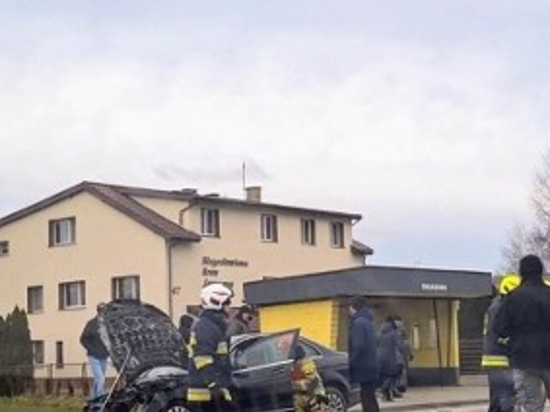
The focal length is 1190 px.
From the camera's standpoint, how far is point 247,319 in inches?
656

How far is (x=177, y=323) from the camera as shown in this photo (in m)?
15.9

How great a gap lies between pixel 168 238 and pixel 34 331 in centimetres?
788

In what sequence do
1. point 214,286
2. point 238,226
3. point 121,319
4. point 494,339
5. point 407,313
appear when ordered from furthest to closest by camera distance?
point 238,226, point 407,313, point 121,319, point 494,339, point 214,286

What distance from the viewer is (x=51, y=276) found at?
101 ft

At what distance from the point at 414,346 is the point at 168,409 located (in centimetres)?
1563

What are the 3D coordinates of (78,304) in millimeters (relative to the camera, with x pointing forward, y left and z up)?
(30756, 5097, -2548)

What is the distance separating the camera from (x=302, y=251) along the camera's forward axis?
34.3 meters

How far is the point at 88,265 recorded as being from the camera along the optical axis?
105ft

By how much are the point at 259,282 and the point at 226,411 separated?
18085 mm

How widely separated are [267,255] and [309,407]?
59.7 ft

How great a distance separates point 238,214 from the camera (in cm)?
3381

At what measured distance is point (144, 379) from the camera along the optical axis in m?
14.2

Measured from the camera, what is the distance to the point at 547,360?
10424mm

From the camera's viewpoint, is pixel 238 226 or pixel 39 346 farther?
pixel 238 226

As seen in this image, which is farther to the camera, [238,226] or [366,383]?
[238,226]

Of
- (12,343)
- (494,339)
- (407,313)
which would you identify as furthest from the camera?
(407,313)

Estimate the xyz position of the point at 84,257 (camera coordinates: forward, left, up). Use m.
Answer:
(32.00, 5.14, -1.39)

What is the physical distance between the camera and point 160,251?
1235 inches

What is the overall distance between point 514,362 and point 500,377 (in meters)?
2.24

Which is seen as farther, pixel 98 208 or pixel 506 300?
pixel 98 208

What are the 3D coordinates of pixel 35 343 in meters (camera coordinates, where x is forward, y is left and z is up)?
(23.16, 4.68, -2.68)

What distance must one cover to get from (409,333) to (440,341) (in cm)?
118
